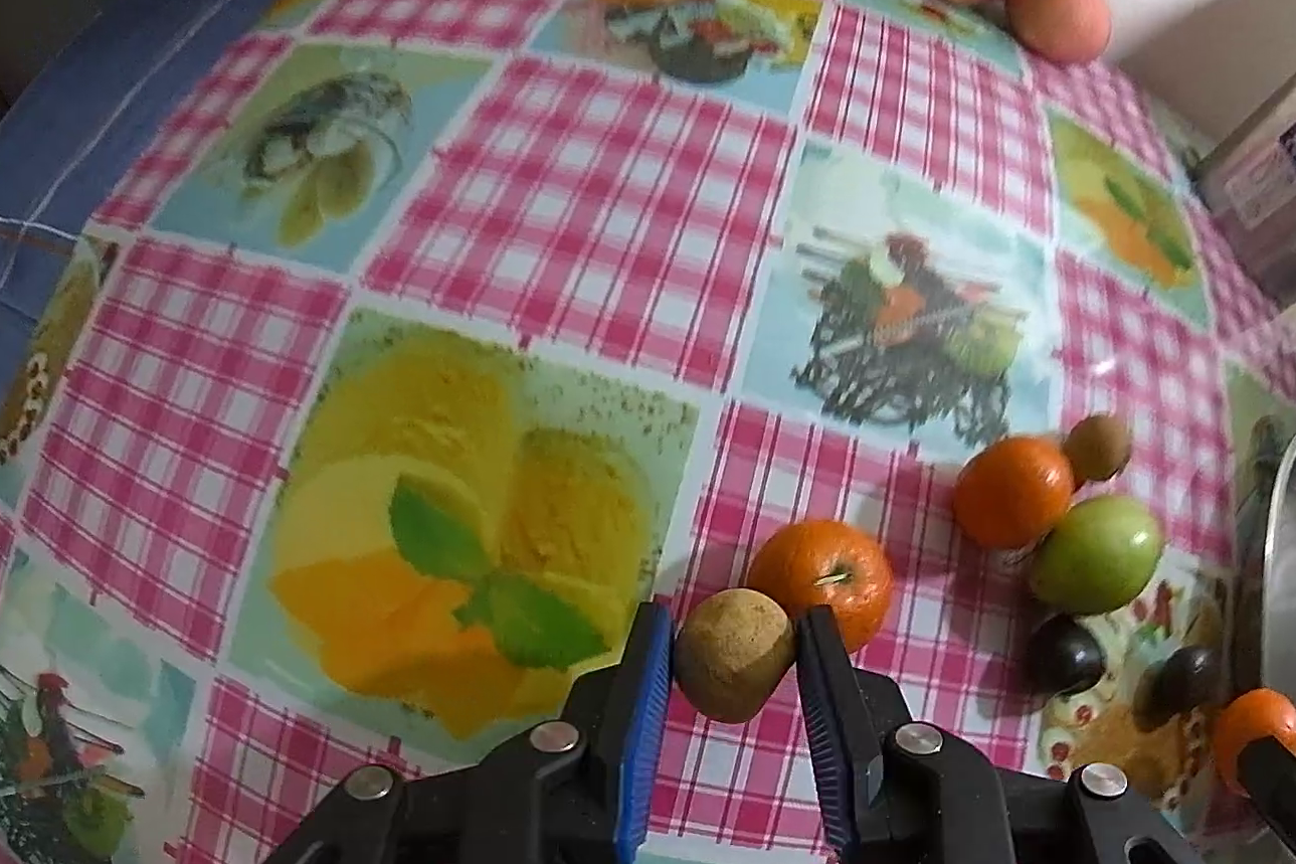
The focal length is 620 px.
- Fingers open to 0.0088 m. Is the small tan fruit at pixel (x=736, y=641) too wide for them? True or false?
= True.
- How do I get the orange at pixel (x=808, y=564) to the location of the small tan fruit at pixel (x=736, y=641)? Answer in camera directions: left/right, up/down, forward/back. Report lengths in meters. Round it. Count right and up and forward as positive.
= [-0.02, -0.01, -0.03]
